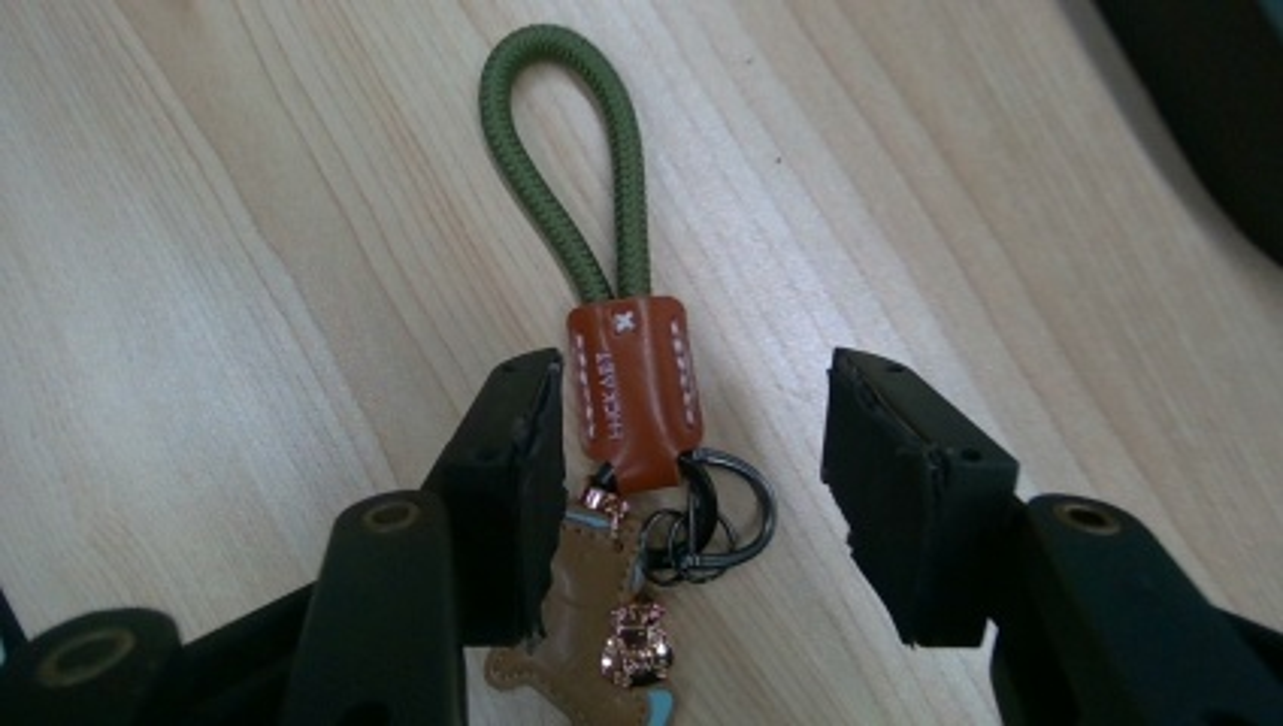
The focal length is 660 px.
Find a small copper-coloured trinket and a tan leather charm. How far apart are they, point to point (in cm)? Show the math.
Small copper-coloured trinket: at (639, 651), depth: about 13.6 cm
Tan leather charm: at (630, 346), depth: about 13.4 cm
Gap across the image: about 6.4 cm
Depth gap = 13.6 - 13.4 = 0.2 cm
Straight-line distance = sqrt(gap across the image^2 + depth gap^2) = sqrt(6.4^2 + 0.2^2) = 6.4 cm
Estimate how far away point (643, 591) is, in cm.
13.8
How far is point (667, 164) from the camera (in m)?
0.148
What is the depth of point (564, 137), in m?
0.149
